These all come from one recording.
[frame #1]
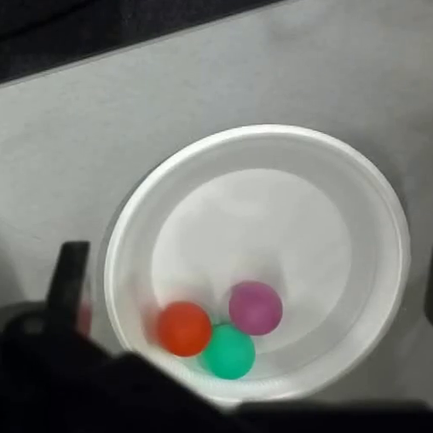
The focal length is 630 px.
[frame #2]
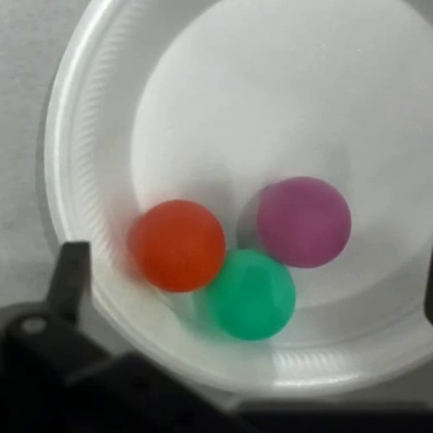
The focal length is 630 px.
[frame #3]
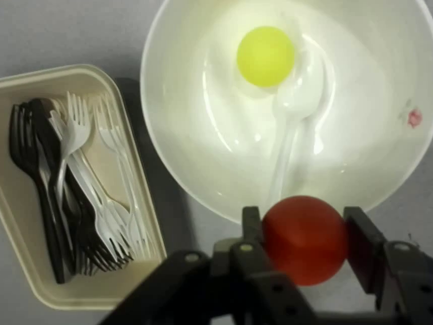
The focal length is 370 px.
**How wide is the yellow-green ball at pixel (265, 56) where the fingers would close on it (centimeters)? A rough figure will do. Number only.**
4

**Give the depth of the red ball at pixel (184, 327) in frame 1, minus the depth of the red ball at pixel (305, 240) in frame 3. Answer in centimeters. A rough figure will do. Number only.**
30

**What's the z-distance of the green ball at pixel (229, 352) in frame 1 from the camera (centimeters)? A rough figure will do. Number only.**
45

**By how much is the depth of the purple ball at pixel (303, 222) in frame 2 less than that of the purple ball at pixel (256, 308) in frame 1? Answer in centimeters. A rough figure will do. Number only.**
19

